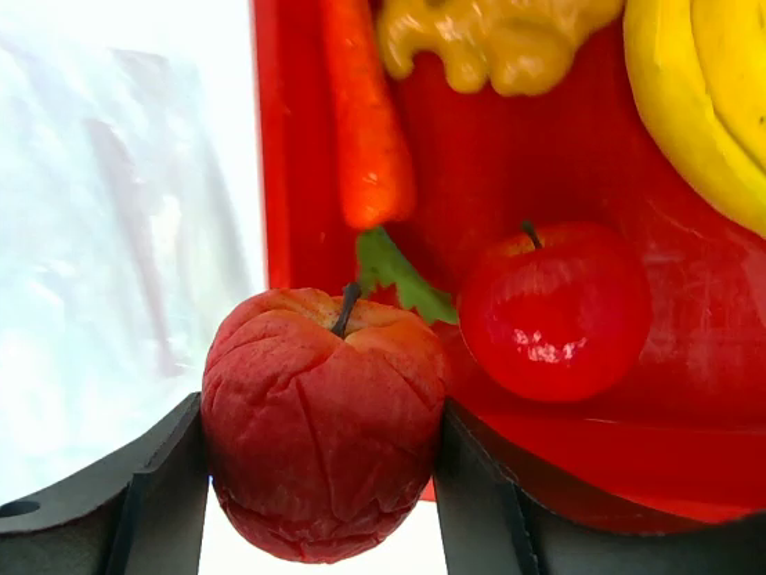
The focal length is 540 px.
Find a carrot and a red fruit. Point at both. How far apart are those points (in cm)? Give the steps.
Carrot: pixel (376, 185), depth ≈ 26.3 cm
Red fruit: pixel (321, 420), depth ≈ 10.8 cm
Difference across the image ≈ 9.4 cm
Depth difference = 26.3 − 10.8 = 15.5 cm
Straight-line distance = √(difference across the image² + depth difference²) = √(9.4² + 15.5²) = 18.1 cm
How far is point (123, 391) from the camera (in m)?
0.399
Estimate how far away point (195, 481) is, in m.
0.115
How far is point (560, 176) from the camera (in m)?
0.268
